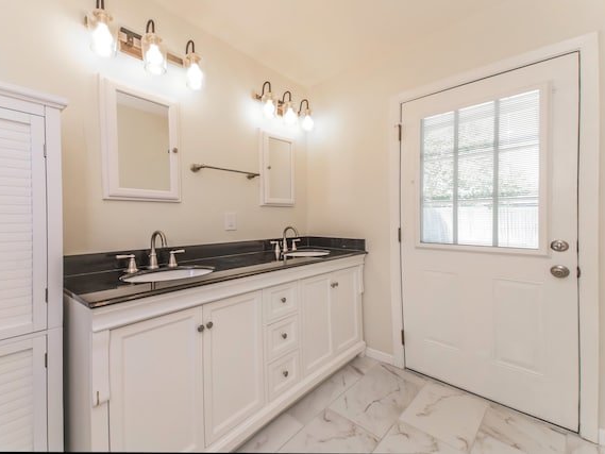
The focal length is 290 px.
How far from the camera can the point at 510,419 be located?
155 centimetres

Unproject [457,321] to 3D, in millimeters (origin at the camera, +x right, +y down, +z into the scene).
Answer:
(944, 576, 1797)

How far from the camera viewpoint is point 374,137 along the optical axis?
211 centimetres

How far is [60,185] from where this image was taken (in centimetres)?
102

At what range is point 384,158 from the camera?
2.07m

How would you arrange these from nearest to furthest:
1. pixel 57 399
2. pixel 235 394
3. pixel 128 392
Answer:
pixel 128 392, pixel 57 399, pixel 235 394

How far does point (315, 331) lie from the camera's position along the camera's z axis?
1.77m

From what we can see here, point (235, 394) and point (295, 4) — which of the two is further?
point (295, 4)

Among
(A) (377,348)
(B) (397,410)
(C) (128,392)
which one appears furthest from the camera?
(A) (377,348)

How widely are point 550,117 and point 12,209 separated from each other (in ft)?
7.50

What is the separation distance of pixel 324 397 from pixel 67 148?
1828 mm

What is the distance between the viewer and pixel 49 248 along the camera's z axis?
1.00m

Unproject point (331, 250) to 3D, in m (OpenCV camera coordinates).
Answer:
(0.22, 0.18, 2.28)

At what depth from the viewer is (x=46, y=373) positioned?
991 mm

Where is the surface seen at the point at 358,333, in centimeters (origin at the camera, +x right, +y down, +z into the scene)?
(41, 78, 216)

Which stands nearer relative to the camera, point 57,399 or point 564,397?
point 57,399

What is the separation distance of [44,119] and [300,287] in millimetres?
1320

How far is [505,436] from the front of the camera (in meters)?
1.43

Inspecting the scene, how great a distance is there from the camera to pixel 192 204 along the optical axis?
1.74m

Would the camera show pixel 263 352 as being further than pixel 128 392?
Yes

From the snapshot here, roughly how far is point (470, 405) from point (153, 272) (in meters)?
1.85

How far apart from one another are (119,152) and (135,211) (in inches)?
11.7

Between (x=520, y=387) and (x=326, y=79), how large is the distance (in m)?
2.44
